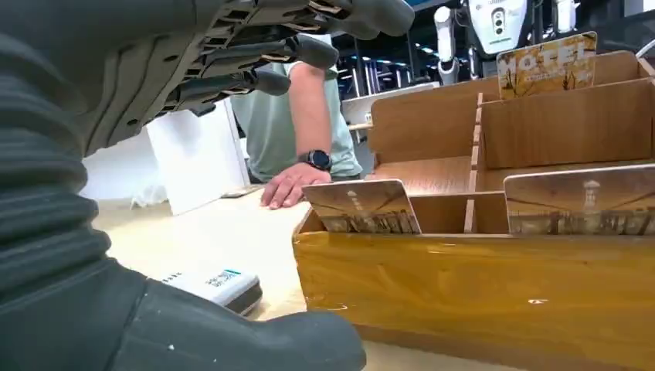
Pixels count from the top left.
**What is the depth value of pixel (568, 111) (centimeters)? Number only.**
22.7

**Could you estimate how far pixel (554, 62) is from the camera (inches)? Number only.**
8.6

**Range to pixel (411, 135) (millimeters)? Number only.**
298

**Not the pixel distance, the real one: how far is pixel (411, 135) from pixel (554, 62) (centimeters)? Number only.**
11.7

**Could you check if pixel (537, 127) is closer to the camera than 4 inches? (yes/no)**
no

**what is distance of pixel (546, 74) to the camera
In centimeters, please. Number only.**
22.3

